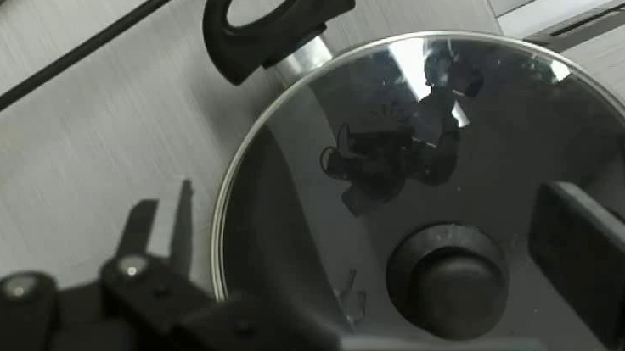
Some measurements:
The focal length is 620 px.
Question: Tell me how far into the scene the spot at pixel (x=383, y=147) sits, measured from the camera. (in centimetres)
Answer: It's roughly 33.8 cm from the lens.

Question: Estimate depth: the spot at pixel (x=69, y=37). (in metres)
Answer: Estimated at 0.429 m.

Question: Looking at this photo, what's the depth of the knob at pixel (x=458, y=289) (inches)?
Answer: 12.0 in from the camera.

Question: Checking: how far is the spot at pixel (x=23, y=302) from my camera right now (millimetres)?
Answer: About 100 mm.

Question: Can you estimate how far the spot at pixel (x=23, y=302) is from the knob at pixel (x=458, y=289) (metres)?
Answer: roughly 0.236 m

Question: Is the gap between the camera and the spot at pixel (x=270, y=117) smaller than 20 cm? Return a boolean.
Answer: False

